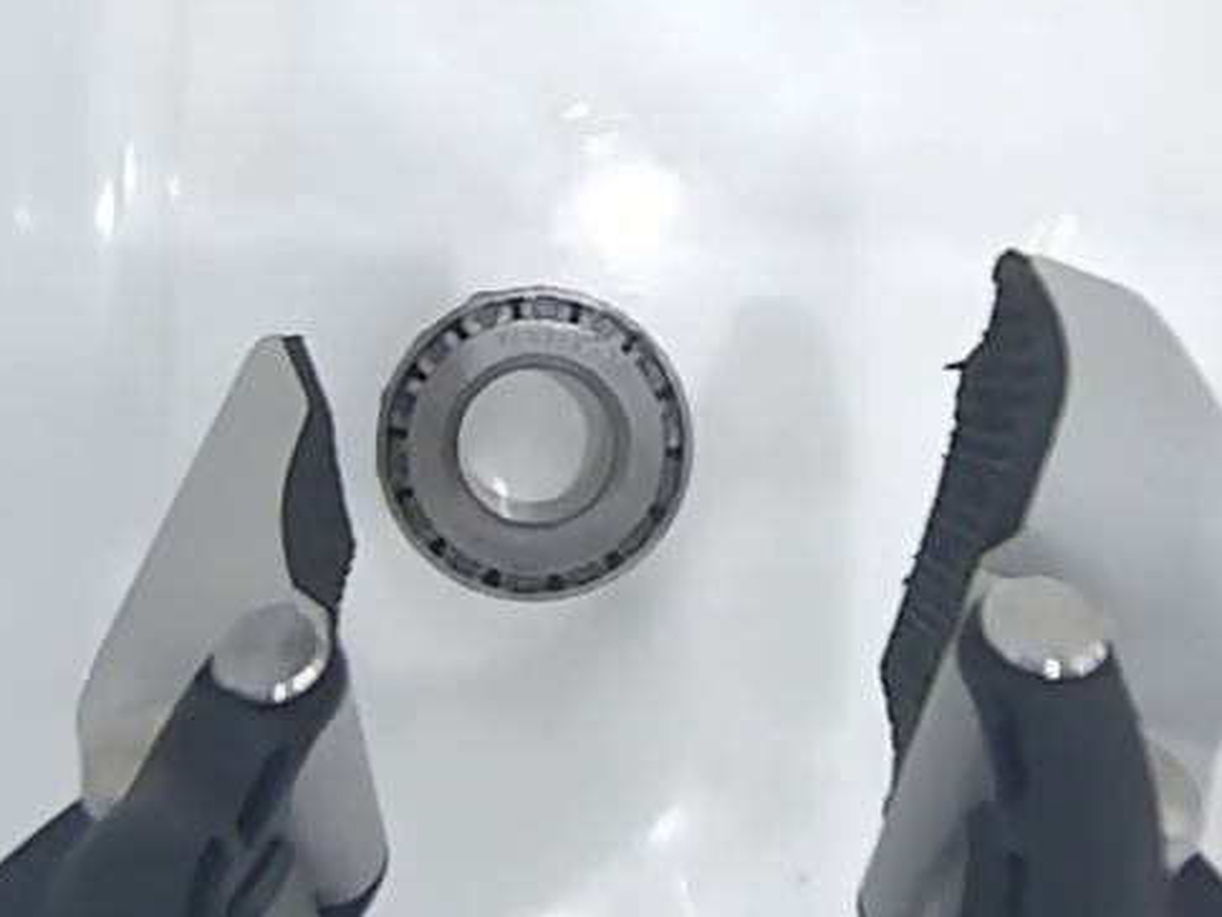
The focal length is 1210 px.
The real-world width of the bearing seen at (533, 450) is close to 3.7 cm.
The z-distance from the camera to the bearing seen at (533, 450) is 15.4 cm.
